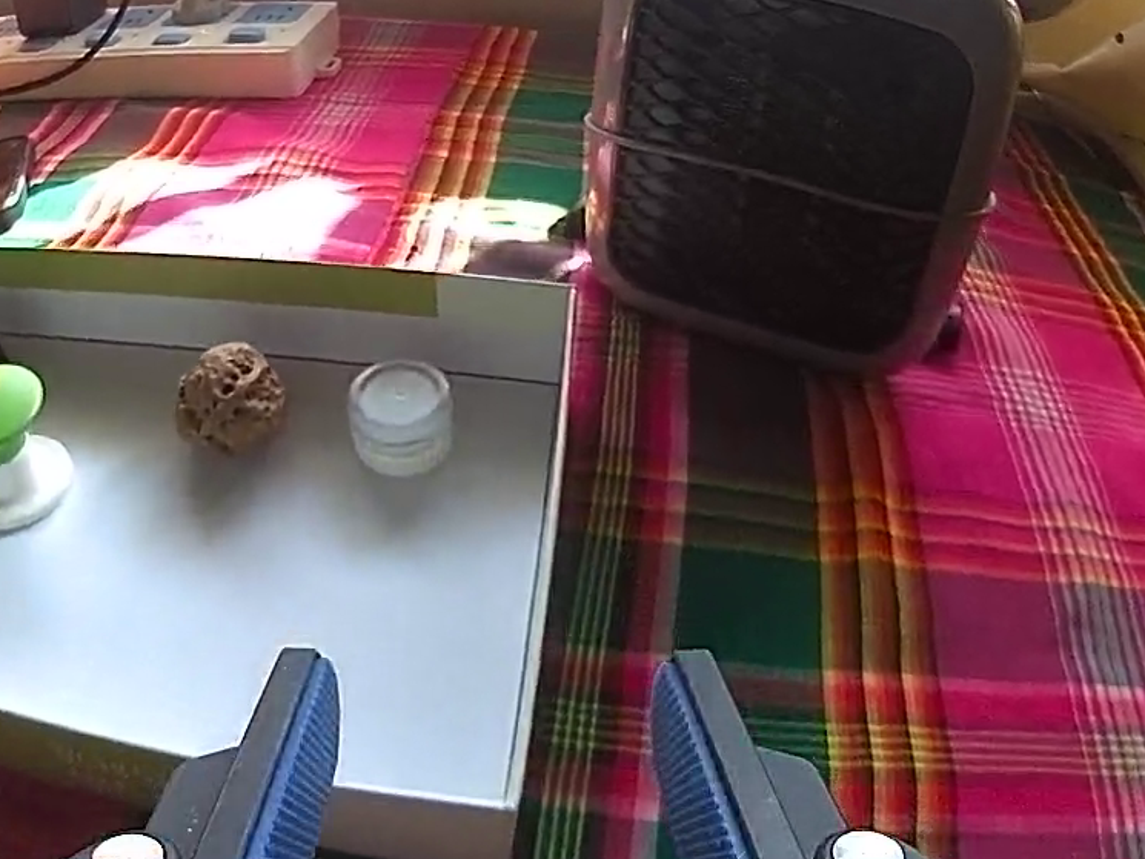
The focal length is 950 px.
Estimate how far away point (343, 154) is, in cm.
38.1
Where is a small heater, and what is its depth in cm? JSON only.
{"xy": [804, 76], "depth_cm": 22.2}
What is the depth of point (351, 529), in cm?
23.3
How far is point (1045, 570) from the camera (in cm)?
22.7
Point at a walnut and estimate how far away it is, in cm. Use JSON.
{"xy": [232, 401], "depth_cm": 23.0}
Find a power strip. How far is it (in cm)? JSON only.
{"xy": [258, 48], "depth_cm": 40.8}
